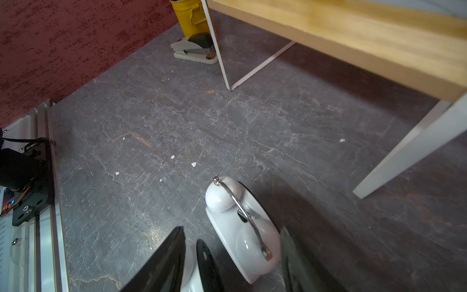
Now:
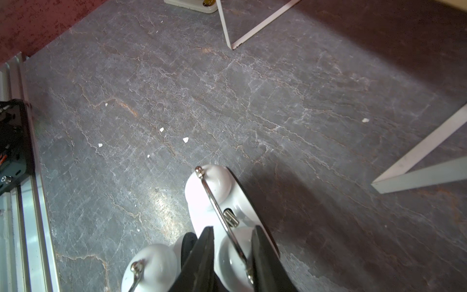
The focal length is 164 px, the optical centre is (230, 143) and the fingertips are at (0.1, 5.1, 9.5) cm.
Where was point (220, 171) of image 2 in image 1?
[232, 180]
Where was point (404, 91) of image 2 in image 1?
[369, 116]
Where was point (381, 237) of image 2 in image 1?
[367, 237]
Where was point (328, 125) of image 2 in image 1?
[313, 145]
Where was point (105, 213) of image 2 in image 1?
[120, 234]
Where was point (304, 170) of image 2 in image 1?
[296, 184]
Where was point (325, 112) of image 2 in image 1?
[309, 136]
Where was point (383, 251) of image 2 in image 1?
[370, 249]
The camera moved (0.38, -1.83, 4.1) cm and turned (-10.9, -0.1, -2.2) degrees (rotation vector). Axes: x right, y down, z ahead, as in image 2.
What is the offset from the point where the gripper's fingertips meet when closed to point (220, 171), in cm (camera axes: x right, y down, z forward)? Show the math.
Same point in image 1: (232, 180)
Lens distortion: small, but non-square pixels can throw off triangulation
Estimated depth ≈ 12.1 cm
Right of the camera = (x - centre x) × depth / focal length = (220 - 230) × 12.1 / 164 = -0.7 cm
Down from the camera = (y - centre y) × depth / focal length = (171 - 143) × 12.1 / 164 = 2.1 cm
Offset = (right, down, depth) - fingertips = (-0.7, 2.1, 12.1) - (0.1, 5.1, 9.5) = (-0.8, -3.0, 2.6) cm
Is that point where the fingertips would close? no
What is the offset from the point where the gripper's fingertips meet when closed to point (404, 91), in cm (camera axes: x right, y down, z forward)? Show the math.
Same point in image 1: (369, 116)
Lens distortion: small
Corrected for the turn = (369, 116) rotated by (10.9, 0.1, 2.2) degrees = (378, 88)
Shift in x = 378 - 404 = -26 px
Pixels from centre = 378 - 230 = 148 px
Depth = (focal length × move right - pixels from centre × move ahead) / shift = (164 × 0.38 - 148 × 4.1) / (-26) = (62.32 - 606.8) / (-26) = -544.48 / (-26) = 20.9 cm
Right of the camera ≈ 22.2 cm
Down from the camera ≈ -6.2 cm
Offset = (right, down, depth) - fingertips = (22.2, -6.2, 20.9) - (0.1, 5.1, 9.5) = (22.1, -11.3, 11.4) cm
Is that point where the fingertips would close? no
